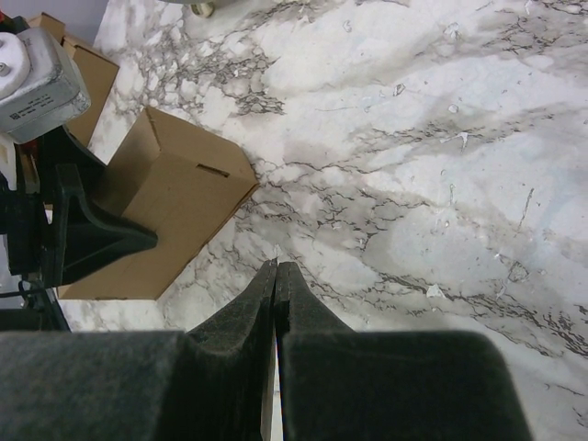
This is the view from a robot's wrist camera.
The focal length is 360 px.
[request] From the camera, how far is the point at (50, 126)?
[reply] 17.8 centimeters from the camera.
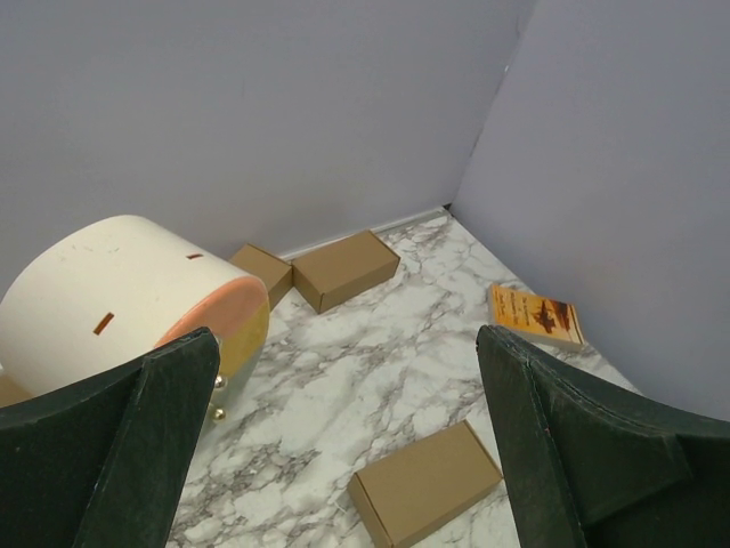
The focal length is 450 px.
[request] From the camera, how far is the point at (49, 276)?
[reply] 42.1 centimeters from the camera.
